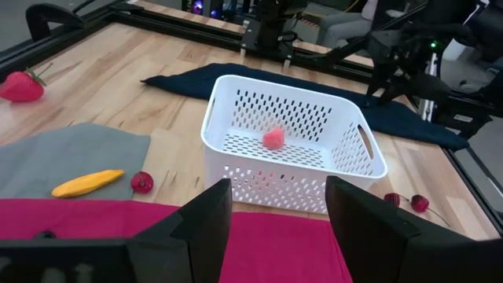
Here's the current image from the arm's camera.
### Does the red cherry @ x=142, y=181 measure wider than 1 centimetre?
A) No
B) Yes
B) Yes

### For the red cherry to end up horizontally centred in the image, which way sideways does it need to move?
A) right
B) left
A) right

